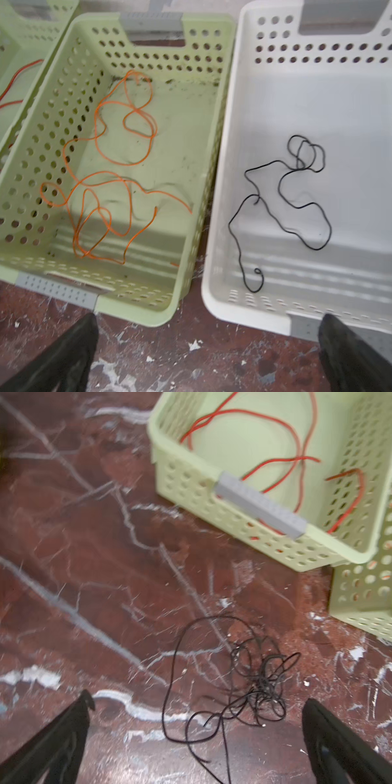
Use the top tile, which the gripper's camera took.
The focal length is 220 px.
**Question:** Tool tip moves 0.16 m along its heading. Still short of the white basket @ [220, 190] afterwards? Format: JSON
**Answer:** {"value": false}

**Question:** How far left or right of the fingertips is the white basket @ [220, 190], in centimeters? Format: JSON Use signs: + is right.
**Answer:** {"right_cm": 1.5}

